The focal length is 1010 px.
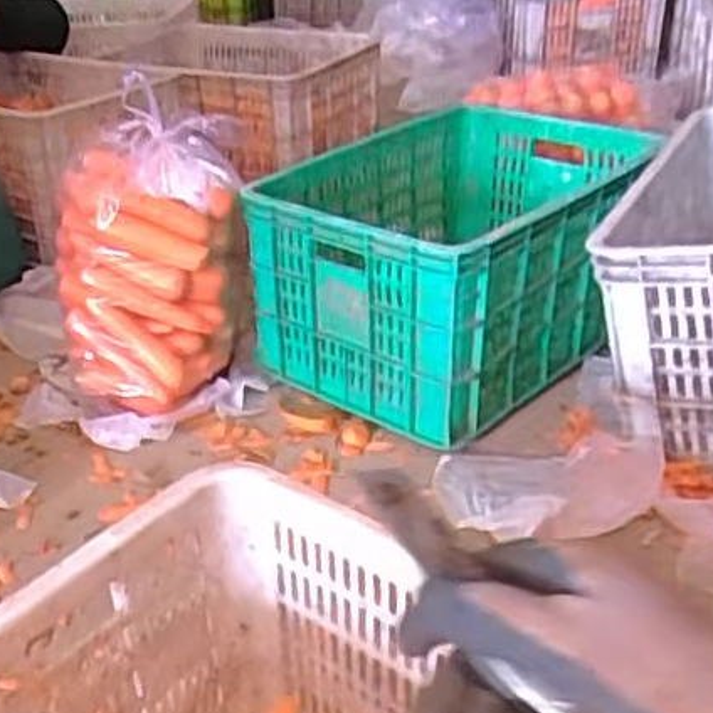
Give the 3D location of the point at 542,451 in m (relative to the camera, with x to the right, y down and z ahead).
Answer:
(0.213, 0.110, 1.198)

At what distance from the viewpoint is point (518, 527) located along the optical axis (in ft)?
3.443

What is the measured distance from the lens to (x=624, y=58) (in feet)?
7.829

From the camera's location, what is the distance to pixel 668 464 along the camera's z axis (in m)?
1.098

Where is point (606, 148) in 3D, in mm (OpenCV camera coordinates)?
(339, -285, 1438)

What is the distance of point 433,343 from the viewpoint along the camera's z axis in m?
1.144

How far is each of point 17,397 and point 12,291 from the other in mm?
280

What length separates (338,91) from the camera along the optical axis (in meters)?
1.918

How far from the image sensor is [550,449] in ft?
3.949

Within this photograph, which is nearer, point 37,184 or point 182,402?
point 182,402

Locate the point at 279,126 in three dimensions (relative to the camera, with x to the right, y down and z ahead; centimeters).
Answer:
(-13.7, -40.5, 178.3)

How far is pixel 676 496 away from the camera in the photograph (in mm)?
1058

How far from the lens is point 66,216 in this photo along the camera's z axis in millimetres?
1223

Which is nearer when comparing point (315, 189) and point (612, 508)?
point (612, 508)

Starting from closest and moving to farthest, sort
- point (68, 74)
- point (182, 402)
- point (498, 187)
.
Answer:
1. point (182, 402)
2. point (498, 187)
3. point (68, 74)

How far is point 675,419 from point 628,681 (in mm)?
811

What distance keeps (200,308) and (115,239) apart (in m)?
0.136

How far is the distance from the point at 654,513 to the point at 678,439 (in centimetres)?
9.7

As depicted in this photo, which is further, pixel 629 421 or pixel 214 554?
pixel 629 421

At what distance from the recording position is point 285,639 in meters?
0.776

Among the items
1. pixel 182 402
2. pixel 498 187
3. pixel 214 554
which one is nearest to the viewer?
pixel 214 554

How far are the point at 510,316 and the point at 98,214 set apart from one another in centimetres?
50.2

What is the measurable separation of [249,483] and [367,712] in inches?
7.64
